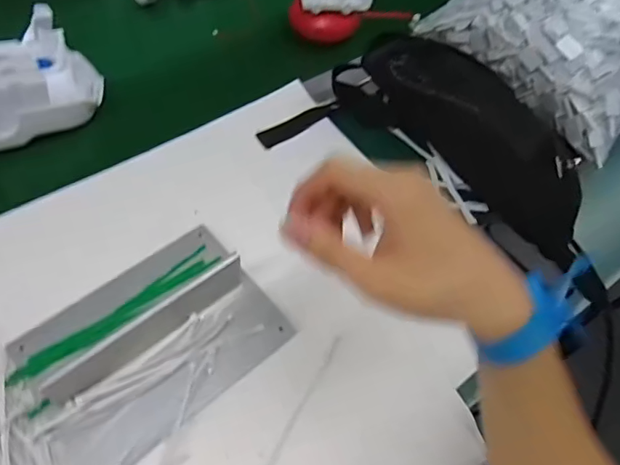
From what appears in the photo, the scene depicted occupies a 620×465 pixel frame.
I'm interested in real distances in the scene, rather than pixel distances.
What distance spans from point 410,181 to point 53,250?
38.9cm

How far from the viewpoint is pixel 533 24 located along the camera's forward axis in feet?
1.852

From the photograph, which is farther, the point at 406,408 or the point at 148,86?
the point at 148,86

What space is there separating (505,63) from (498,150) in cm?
14.3

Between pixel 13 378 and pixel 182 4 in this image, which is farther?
pixel 182 4

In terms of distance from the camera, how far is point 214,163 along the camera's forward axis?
0.551 m

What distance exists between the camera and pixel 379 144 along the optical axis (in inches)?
22.62

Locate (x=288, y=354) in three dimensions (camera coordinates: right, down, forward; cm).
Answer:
(-2.0, 11.0, 44.1)

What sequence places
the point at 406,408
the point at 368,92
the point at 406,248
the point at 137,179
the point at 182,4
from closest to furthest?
the point at 406,248, the point at 406,408, the point at 137,179, the point at 368,92, the point at 182,4

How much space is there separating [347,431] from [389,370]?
0.212 ft

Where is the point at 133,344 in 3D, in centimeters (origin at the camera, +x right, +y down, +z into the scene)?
(-14.6, 9.3, 39.1)

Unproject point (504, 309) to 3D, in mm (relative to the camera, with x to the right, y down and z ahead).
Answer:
(105, 42, 279)

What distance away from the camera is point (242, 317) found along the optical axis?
0.418 meters

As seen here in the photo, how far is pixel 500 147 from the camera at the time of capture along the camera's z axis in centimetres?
50.4

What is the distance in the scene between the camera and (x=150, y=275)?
0.443 metres

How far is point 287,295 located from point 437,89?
0.276 metres

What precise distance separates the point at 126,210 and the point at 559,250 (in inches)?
17.73

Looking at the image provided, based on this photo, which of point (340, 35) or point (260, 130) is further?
point (340, 35)

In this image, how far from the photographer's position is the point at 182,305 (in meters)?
0.413

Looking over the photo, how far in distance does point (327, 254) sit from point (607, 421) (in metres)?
1.455

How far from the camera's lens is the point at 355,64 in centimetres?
57.9

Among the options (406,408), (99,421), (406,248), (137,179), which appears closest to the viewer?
(406,248)

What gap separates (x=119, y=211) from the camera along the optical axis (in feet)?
1.730
